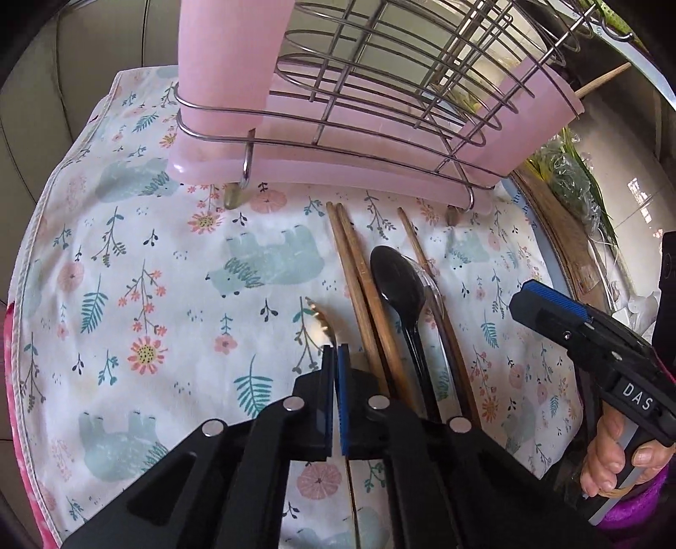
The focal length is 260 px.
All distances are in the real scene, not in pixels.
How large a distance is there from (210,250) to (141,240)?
0.047 m

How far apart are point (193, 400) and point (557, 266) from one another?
451mm

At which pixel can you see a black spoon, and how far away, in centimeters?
(399,287), 15.8 centimeters

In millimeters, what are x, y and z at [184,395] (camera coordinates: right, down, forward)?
(-73, 52, 102)

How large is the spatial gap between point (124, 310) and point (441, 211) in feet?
0.845

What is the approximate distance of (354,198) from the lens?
185 mm

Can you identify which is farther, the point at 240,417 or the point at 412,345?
the point at 412,345

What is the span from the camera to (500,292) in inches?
8.16

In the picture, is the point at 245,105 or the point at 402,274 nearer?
the point at 245,105

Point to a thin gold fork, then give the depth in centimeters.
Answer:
[320, 320], 13.9 centimeters

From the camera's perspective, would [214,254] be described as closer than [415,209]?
Yes

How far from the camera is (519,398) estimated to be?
0.167 metres

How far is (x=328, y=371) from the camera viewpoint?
0.101 meters

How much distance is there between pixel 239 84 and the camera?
0.095 metres

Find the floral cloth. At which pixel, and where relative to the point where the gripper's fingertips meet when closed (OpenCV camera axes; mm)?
(140, 270), offset (-108, -44, -17)

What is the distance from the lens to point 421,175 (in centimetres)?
17.3

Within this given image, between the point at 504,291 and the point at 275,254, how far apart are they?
0.207m

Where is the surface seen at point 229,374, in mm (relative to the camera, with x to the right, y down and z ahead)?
(-52, 43, 115)

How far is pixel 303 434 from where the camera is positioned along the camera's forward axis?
70 mm

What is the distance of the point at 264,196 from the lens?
164 millimetres
